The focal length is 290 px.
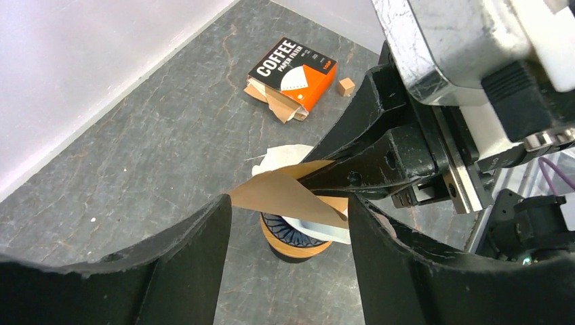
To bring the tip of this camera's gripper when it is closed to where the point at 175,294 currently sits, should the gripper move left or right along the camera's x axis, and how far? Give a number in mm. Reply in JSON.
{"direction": "left", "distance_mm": 29}

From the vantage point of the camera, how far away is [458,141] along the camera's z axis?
0.114 metres

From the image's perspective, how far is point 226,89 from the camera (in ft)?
2.038

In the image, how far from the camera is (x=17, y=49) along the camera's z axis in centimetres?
43.0

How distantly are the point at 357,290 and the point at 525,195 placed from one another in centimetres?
37.9

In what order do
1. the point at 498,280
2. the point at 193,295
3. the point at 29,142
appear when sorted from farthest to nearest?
the point at 29,142 → the point at 193,295 → the point at 498,280

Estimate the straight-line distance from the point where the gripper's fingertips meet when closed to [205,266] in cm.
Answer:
5.7

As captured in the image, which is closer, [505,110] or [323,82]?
[505,110]

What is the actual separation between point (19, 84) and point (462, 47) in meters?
0.618

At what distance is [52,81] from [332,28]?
0.588 m

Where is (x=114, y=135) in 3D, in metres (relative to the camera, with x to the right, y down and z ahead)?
(-0.344, -0.055, 0.563)

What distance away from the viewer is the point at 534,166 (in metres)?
0.580

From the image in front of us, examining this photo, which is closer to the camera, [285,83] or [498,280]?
[498,280]

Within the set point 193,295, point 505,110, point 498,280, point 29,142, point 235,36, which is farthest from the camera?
point 235,36

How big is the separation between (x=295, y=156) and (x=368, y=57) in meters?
0.474

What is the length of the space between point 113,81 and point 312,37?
445 mm

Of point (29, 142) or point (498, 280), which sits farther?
point (29, 142)

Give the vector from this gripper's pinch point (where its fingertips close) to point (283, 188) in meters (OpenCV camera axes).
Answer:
(-0.003, -0.004, 0.020)

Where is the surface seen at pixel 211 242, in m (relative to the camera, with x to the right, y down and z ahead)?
(-0.030, 0.029, 0.109)

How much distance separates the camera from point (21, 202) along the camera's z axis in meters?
0.500

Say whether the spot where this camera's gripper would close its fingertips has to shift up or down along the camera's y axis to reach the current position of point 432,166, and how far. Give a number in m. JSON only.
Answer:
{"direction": "up", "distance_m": 0.017}

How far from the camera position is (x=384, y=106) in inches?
4.69

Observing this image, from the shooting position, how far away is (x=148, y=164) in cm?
54.2

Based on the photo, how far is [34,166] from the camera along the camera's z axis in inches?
20.67

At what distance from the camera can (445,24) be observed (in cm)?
6.5

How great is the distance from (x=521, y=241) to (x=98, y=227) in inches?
26.21

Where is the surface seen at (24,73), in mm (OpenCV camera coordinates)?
(-418, -141, 453)
